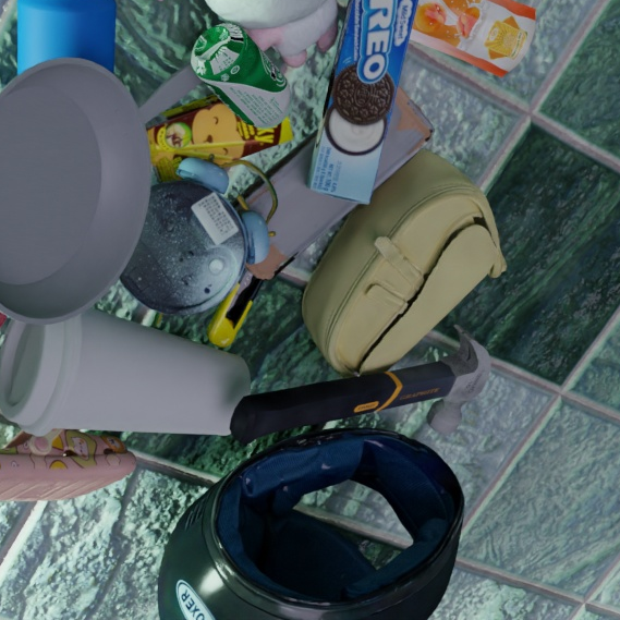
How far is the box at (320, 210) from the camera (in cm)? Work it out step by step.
Edge pixels: (251, 269), (427, 118)
Real size ≈ 21.5 cm
Size in the image = √((427 − 251)² + (269 − 118)²) = 232 px
Focal length ≈ 1000 px
Depth = focal length × real size / size in the image = 1000 × 21.5 / 232 = 92.7 cm
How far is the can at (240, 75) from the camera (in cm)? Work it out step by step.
Edge pixels: (200, 34), (285, 118)
Real size ≈ 9.9 cm
Size in the image = √((285 − 200)² + (118 − 34)²) = 120 px
Depth = focal length × real size / size in the image = 1000 × 9.9 / 120 = 82.5 cm
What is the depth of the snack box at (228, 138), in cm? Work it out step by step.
Edge pixels: (152, 165), (290, 120)
Real size ≈ 13.0 cm
Size in the image = √((290 − 152)² + (165 − 120)²) = 145 px
Depth = focal length × real size / size in the image = 1000 × 13.0 / 145 = 89.7 cm
